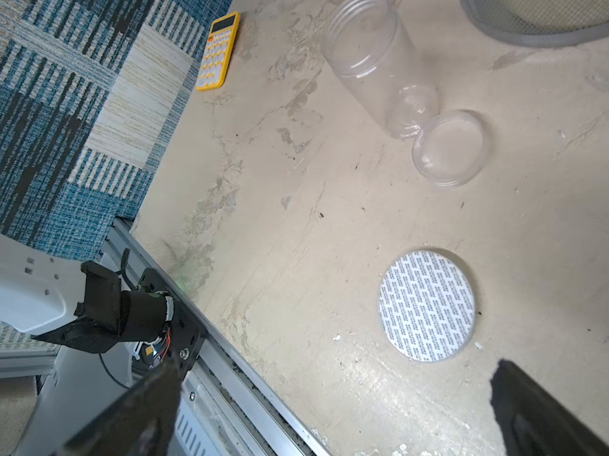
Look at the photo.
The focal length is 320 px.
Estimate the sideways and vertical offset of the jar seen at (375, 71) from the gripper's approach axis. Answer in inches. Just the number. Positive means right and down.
1.1, -2.4
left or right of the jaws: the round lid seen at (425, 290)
right
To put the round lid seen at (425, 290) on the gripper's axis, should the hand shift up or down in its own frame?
down
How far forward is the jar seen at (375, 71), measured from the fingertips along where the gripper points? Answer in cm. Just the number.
20.0
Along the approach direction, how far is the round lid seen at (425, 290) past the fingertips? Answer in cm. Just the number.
15.4
